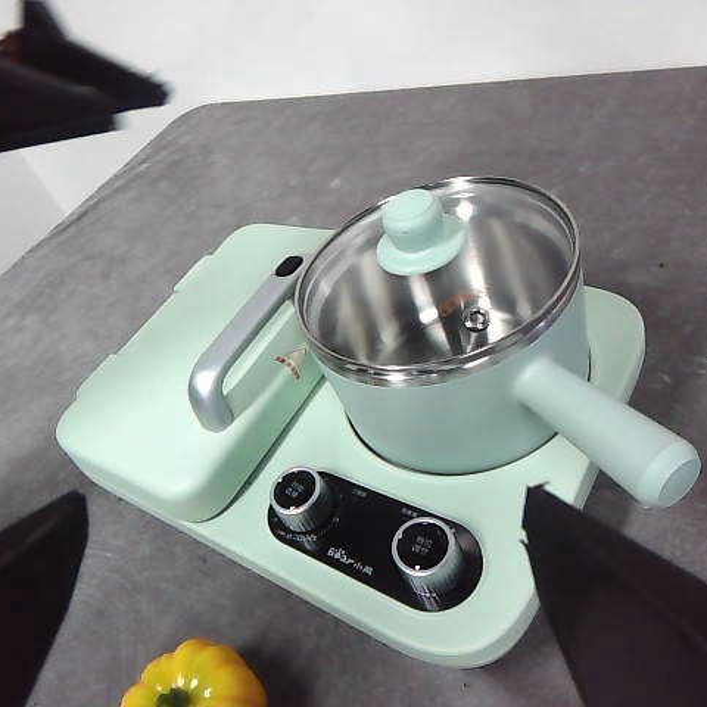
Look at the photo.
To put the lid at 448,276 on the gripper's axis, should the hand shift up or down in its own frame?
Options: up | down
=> down
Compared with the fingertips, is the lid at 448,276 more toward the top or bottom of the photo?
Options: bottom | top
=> top
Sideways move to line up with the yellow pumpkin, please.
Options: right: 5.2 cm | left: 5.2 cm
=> left: 5.2 cm
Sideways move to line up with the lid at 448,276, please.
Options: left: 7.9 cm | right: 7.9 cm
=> right: 7.9 cm
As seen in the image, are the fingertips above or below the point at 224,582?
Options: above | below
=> above
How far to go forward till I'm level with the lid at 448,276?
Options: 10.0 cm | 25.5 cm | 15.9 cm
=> 25.5 cm
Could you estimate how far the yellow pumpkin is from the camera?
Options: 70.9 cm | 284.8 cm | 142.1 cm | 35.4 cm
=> 35.4 cm
